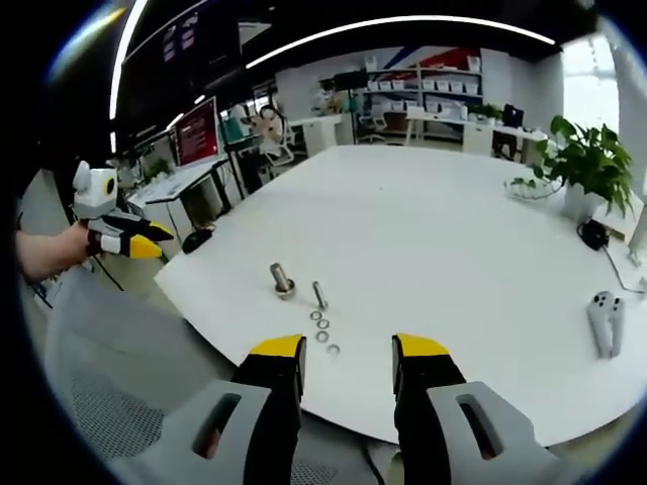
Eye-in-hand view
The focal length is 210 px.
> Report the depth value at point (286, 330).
around 30.2 cm
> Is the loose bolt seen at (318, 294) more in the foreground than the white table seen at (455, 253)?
yes
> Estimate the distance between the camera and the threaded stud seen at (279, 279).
around 33.1 cm
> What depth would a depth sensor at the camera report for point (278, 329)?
around 30.5 cm
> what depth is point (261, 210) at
around 64.8 cm
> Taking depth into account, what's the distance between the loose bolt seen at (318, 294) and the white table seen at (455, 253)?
around 27.3 cm
